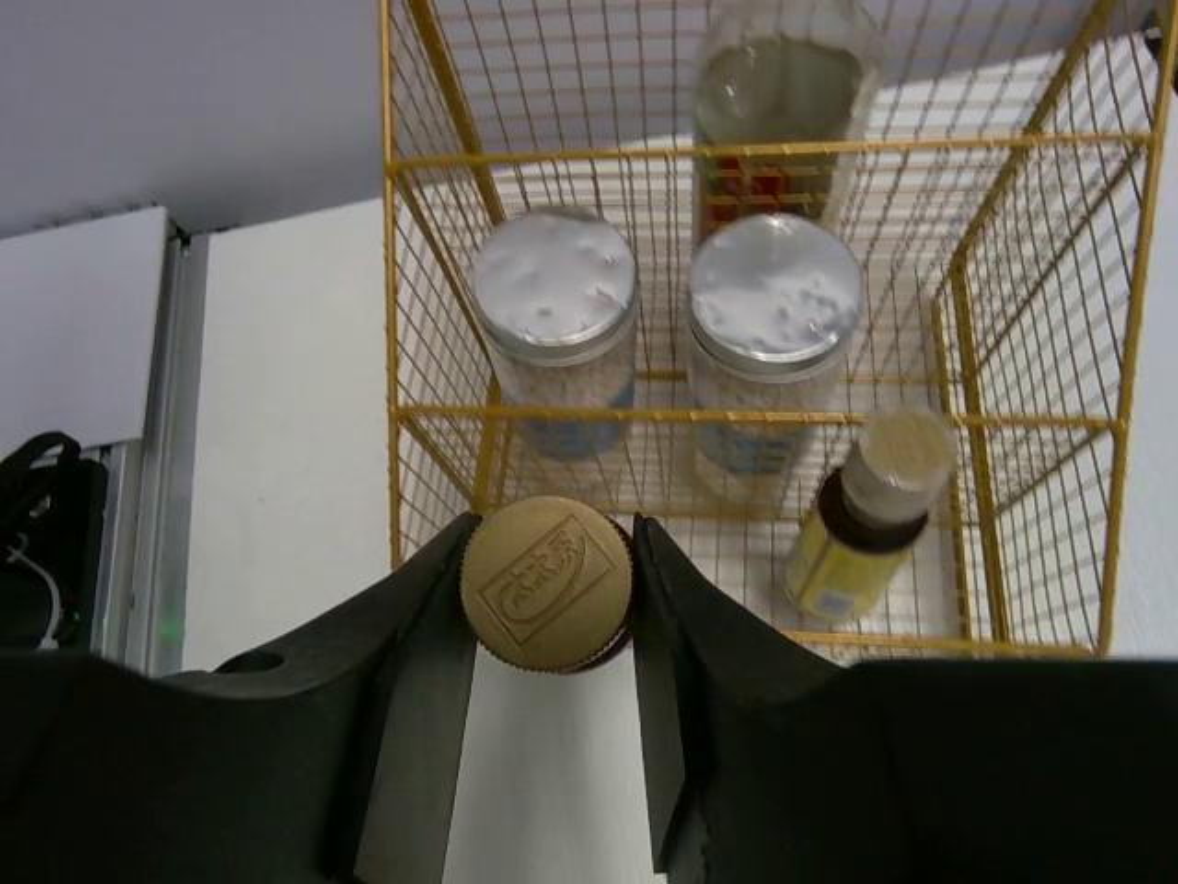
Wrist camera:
How far does the camera sit from the basket? Answer: Approximately 0.302 m.
What's the cap near <545, 562>'s width? Answer: Approximately 0.027 m.
Can you tell me whether the cap near <545, 562> or the yellow label is closer to the camera? Answer: The cap.
